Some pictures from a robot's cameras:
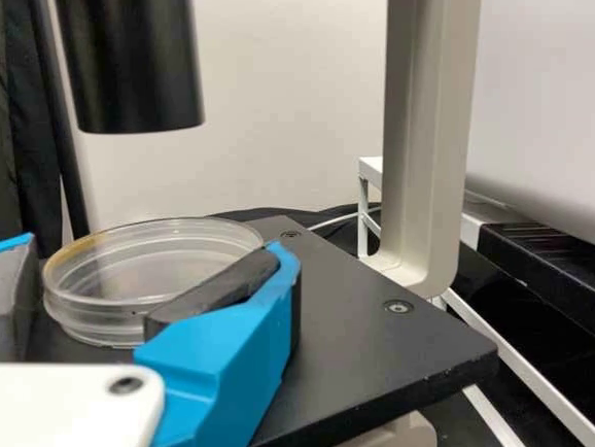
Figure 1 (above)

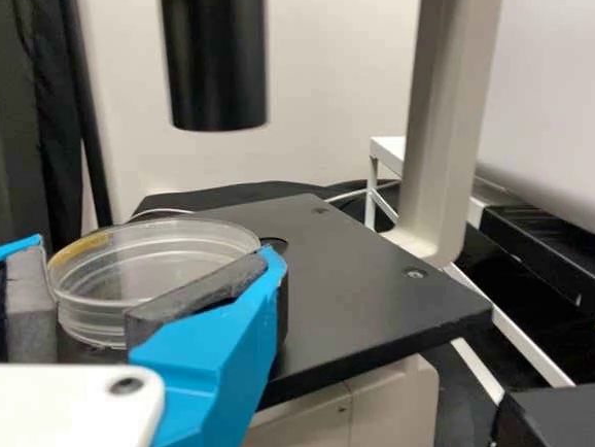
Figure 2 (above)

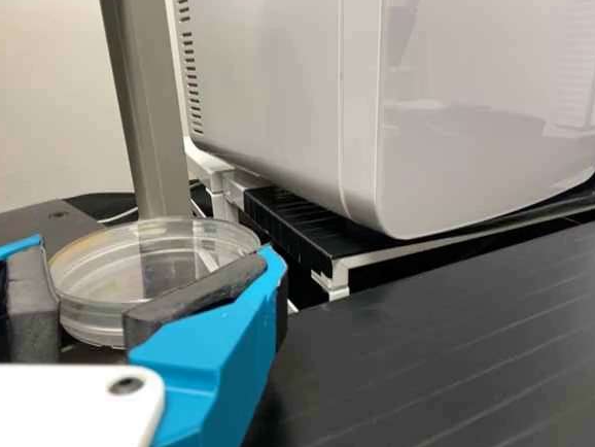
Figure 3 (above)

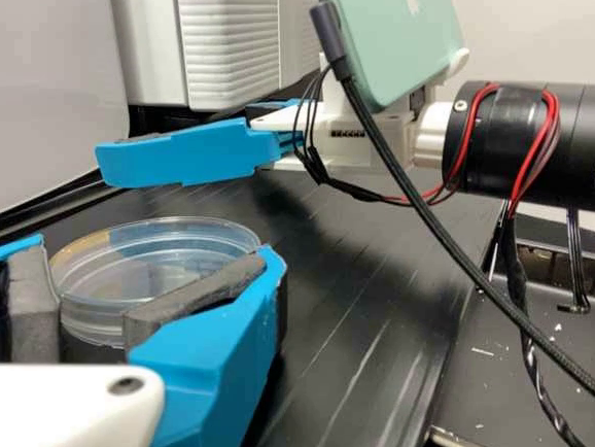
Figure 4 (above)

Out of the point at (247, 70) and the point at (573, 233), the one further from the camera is the point at (247, 70).
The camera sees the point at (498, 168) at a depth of 19.5cm.
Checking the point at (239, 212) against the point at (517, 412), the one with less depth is the point at (239, 212).
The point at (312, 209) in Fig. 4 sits 29.7cm from the camera.
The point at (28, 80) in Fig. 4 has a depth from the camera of 30.0cm.
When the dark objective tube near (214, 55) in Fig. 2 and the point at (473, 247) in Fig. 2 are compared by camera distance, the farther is the point at (473, 247) in Fig. 2.
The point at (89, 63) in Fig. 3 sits 90.0cm from the camera.
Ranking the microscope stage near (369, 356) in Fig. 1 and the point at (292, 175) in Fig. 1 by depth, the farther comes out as the point at (292, 175) in Fig. 1.
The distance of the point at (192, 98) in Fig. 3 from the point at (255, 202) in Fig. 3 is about 16.1cm.
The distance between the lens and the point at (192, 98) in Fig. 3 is 50.5cm.
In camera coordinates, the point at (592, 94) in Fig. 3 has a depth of 37.1cm.
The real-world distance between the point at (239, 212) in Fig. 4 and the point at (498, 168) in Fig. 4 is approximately 15.7cm.
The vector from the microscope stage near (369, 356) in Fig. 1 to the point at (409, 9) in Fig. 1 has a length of 15.7cm.
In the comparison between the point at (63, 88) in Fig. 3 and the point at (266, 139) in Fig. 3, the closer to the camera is the point at (266, 139) in Fig. 3.
